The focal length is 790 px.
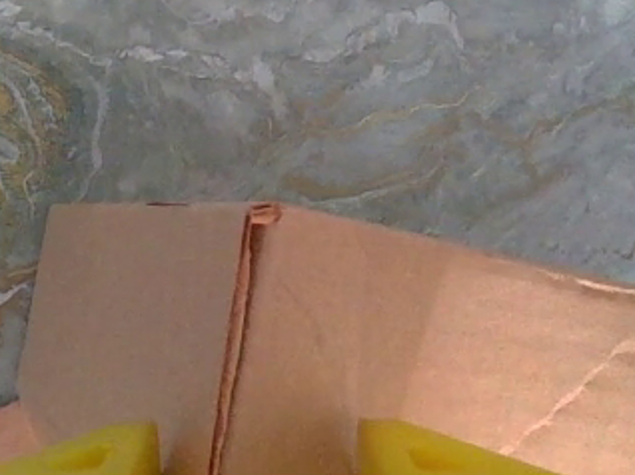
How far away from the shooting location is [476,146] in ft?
0.780

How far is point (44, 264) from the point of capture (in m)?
0.166

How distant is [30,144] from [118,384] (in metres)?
0.077

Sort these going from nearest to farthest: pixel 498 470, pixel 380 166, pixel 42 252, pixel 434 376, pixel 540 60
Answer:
pixel 498 470 < pixel 434 376 < pixel 42 252 < pixel 380 166 < pixel 540 60

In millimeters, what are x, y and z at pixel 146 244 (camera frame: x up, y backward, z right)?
(-1, -114, -25)

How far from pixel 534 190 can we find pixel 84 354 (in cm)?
16.4

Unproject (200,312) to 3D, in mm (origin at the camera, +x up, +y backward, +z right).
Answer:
(-9, -94, -14)

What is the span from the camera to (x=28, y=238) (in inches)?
6.70

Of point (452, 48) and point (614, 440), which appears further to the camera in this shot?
point (452, 48)

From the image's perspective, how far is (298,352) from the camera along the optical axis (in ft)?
0.297

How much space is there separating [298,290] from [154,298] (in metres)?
0.027

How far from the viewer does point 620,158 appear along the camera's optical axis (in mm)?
271

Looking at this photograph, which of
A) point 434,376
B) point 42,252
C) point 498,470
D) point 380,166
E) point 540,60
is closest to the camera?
point 498,470

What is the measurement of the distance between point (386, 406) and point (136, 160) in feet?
0.348

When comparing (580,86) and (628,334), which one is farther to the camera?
(580,86)

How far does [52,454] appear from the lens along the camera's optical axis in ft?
0.261

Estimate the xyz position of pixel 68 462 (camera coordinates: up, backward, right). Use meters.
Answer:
(-0.023, -0.079, -0.025)

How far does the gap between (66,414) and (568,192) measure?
0.592 feet

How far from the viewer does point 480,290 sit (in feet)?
0.339

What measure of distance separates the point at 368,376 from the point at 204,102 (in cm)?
11.3

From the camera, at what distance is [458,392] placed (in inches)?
4.07

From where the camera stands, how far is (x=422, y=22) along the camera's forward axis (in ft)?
0.741

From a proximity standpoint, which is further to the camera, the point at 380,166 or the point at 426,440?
the point at 380,166
